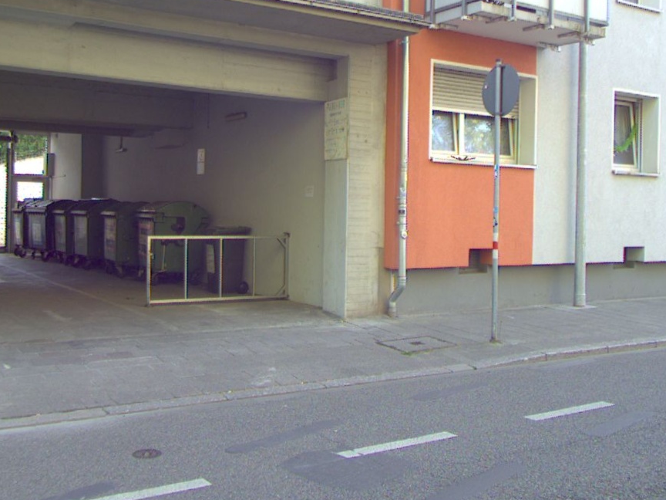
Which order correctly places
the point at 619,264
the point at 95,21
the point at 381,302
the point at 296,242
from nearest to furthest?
1. the point at 95,21
2. the point at 381,302
3. the point at 296,242
4. the point at 619,264

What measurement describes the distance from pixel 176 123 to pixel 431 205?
20.0 ft

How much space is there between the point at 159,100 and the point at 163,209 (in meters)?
2.24

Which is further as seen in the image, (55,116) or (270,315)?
(55,116)

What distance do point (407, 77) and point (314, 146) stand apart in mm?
1602

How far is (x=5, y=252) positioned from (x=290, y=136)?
10212 mm

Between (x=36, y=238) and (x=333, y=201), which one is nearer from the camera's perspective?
(x=333, y=201)

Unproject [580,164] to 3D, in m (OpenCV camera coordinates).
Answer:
(3.91, -1.31, 12.45)

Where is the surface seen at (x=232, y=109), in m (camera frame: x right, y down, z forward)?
(-1.73, -2.29, 12.76)

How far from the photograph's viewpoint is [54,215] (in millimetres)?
17233

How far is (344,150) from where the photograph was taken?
10067 millimetres

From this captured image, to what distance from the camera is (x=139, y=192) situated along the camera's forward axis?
16.4 m

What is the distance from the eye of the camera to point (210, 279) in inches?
477

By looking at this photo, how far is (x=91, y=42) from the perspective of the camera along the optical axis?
27.9 feet

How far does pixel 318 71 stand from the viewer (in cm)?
1042

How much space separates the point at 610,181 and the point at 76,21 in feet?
29.6

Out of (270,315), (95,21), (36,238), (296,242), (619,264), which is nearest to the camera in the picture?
(95,21)

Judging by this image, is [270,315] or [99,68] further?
[270,315]

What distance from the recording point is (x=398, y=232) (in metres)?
10.3

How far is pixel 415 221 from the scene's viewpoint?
1064 cm

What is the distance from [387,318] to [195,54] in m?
4.03

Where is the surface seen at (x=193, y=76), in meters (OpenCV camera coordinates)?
(-1.74, -2.08, 9.25)

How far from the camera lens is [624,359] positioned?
334 inches
